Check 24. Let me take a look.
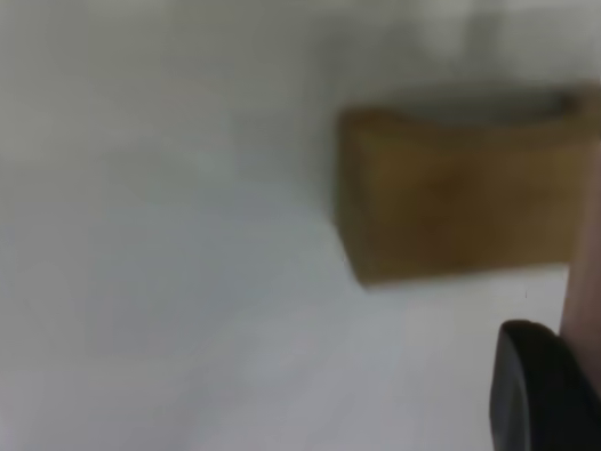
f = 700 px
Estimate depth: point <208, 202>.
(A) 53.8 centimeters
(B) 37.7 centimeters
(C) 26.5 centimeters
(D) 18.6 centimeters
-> (D) 18.6 centimeters
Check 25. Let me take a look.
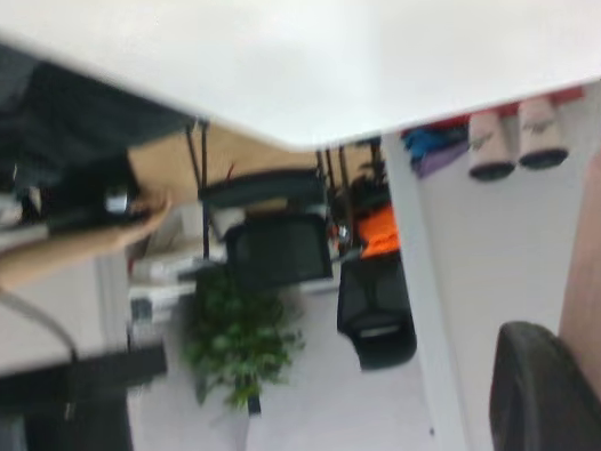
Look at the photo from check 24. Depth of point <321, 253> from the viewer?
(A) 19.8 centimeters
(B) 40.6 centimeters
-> (A) 19.8 centimeters
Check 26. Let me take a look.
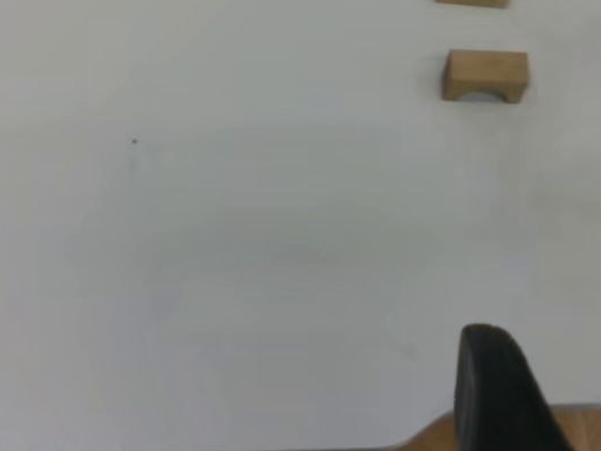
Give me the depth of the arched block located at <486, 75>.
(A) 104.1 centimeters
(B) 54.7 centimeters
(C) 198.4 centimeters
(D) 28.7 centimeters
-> (B) 54.7 centimeters
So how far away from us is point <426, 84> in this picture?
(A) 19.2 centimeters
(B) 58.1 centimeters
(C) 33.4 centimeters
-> (B) 58.1 centimeters
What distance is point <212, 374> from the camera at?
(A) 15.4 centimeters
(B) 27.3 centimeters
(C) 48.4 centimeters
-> (C) 48.4 centimeters
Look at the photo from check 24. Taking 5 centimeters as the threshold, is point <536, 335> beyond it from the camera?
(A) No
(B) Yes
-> (B) Yes
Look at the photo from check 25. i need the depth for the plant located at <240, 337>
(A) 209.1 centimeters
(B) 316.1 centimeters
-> (B) 316.1 centimeters
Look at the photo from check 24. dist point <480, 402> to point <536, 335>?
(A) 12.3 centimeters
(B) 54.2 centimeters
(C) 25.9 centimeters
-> (A) 12.3 centimeters
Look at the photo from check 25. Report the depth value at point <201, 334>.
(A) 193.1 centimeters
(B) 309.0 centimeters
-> (B) 309.0 centimeters
